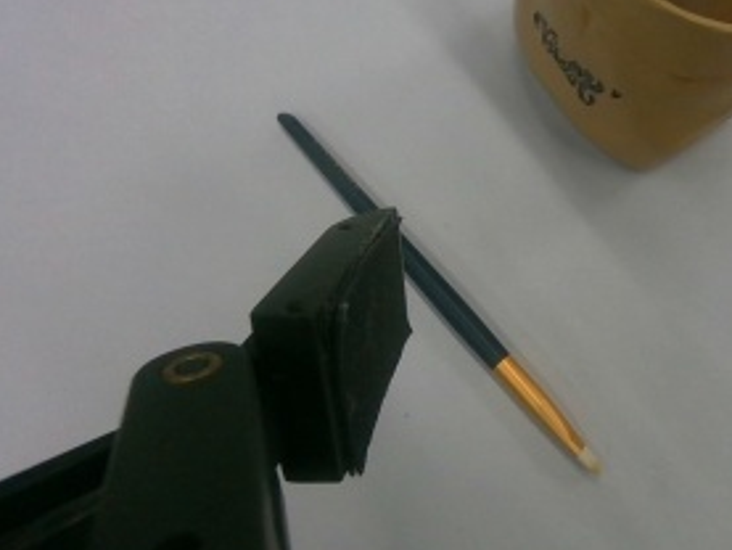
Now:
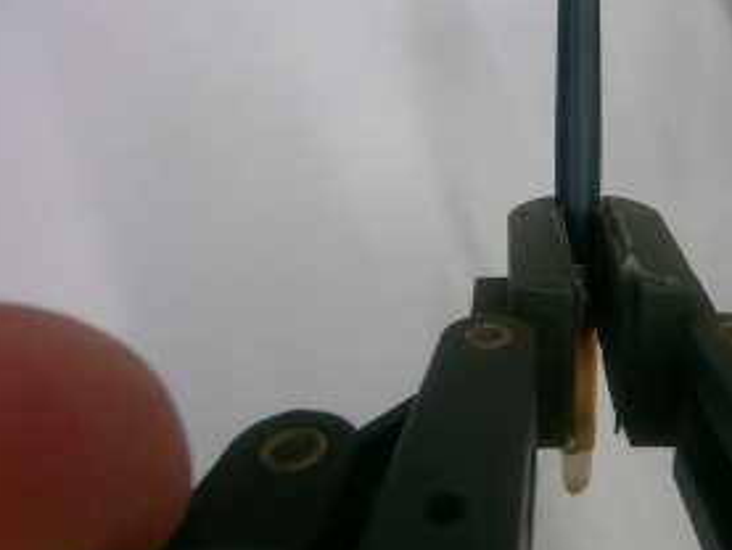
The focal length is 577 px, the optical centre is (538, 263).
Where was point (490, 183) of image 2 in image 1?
hidden
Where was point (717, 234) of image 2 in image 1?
[516, 312]
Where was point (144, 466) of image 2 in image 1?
on the gripper
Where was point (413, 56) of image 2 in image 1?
[173, 209]
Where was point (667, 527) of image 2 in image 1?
out of view
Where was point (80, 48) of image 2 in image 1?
out of view
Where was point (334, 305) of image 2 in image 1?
hidden
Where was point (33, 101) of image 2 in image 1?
out of view
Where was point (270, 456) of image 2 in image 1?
on the gripper
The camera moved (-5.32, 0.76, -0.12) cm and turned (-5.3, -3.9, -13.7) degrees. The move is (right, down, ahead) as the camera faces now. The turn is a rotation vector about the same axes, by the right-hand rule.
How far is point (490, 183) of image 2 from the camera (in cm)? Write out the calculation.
In image 1: hidden, so can't triangulate
Depth by eye ≈ 18.1 cm
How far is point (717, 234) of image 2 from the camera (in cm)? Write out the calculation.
In image 1: (516, 312)
Lens distortion: small
Without the rotation = (516, 312) rotated by (5.3, 3.9, 13.7) degrees = (550, 257)
Parallax in x = 550 − 717 = -167 px
Pixels from centre = 550 − 538 = 12 px
Depth = (focal length × move right − pixels from centre × move ahead) ÷ parallax = (577 × (-5.32) − 12 × (-0.12)) ÷ (-167) = (-3069.64 − (-1.44)) ÷ (-167) = -3068.2 ÷ (-167) = 18.4 cm
